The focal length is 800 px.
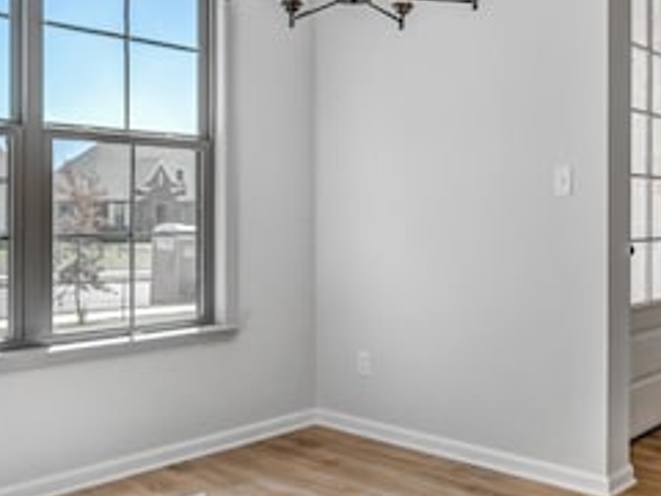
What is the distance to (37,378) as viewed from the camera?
343 cm

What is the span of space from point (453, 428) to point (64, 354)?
1863 mm

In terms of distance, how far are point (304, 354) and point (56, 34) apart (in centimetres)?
212

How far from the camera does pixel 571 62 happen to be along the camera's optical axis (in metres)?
3.43

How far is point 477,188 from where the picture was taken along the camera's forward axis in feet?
12.4

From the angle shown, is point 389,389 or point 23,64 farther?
point 389,389

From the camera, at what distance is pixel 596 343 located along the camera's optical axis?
135 inches

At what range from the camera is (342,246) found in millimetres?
4433

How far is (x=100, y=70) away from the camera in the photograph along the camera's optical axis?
3.68m

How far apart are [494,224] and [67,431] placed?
212cm

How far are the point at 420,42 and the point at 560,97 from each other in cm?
85

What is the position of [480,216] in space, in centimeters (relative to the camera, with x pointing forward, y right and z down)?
(379, 72, -15)

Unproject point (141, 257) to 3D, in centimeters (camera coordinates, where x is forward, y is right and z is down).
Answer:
(388, -90, 4)

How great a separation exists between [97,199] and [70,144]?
0.28m

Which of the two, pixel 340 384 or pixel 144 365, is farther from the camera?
pixel 340 384

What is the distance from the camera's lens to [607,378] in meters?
3.39

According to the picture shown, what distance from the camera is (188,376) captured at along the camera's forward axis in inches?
157

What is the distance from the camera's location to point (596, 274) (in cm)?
340

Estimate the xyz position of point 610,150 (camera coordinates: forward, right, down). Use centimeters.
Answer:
(333, 119, -42)

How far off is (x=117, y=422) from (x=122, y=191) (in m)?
1.06

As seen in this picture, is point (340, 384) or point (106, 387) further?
point (340, 384)
